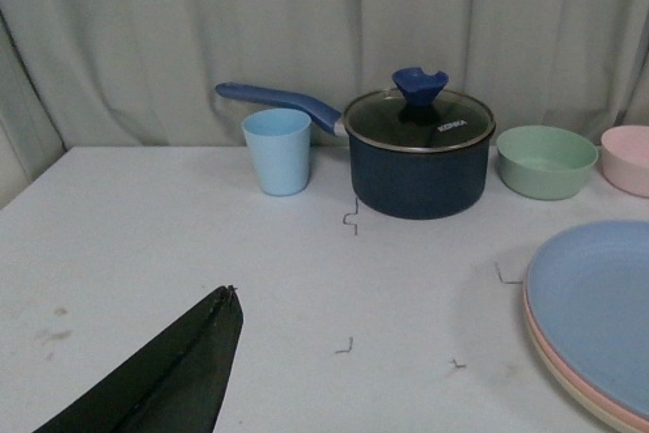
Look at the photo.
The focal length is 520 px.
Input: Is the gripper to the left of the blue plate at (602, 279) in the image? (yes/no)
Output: Yes.
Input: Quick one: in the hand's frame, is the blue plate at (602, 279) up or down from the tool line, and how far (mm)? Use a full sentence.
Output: The TCP, moving up or down in the gripper frame to center on the blue plate at (602, 279), needs to go 240 millimeters down.
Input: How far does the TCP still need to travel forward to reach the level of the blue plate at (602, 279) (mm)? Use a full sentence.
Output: The blue plate at (602, 279) lies ahead of the gripper tips, along the gripper axis, by 283 millimeters.
